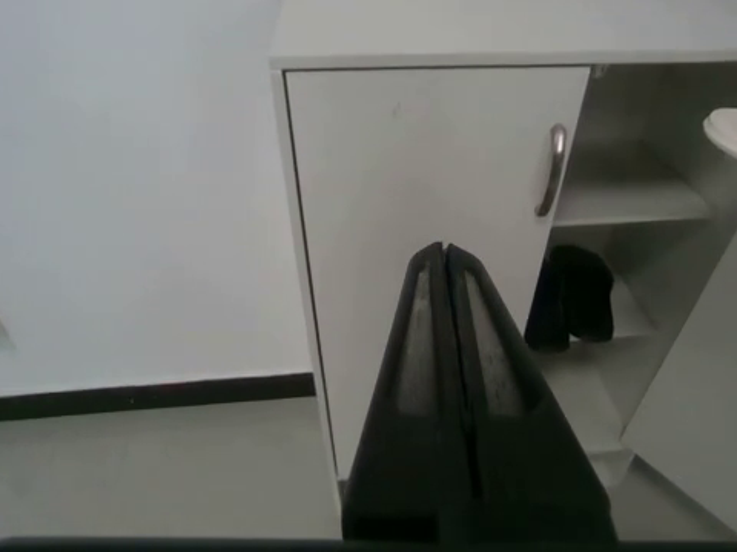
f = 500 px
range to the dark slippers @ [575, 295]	75.0 cm
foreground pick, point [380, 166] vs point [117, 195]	Point [380, 166]
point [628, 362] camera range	78.9 cm
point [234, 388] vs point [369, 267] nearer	Point [369, 267]
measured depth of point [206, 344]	93.5 cm
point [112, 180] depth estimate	72.2 cm
